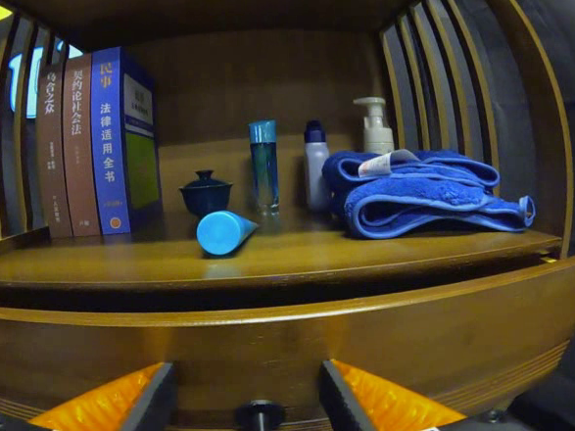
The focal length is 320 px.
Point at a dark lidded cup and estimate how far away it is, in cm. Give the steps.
Location: (206, 193)
Endpoints: (183, 201), (229, 183)
Size in pixels = sqrt((229 - 183)**2 + (201 - 183)**2) = 49 px
Actual size ~ 6.3 cm
Distance = focal length * actual size / size in pixels = 320 * 6.3 / 49 = 41.1 cm
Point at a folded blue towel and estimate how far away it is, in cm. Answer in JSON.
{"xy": [422, 193], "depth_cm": 21.6}
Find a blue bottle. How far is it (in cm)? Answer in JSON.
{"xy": [263, 167], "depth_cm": 41.2}
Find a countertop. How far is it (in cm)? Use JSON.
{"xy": [300, 259], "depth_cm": 20.3}
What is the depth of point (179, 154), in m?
0.496
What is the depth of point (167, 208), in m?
0.520
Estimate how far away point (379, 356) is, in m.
0.133
